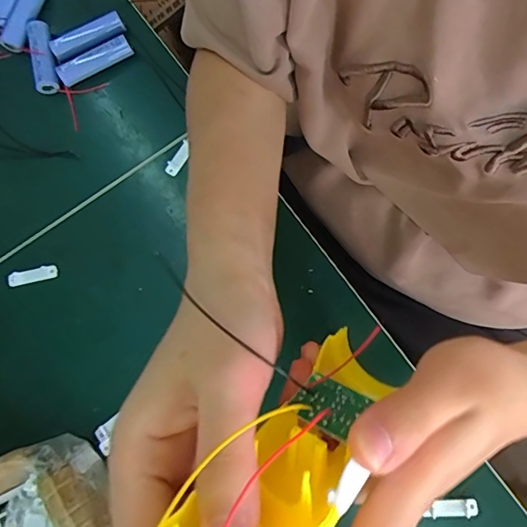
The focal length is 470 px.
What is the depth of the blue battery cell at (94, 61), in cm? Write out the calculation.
Edges: (59, 79), (129, 44)
True size ~ 6.8 cm
Apparent size = sqrt((129 - 59)**2 + (79 - 44)**2) = 78 px
Depth = focal length * true size / apparent size = 470 * 6.8 / 78 = 41.0 cm
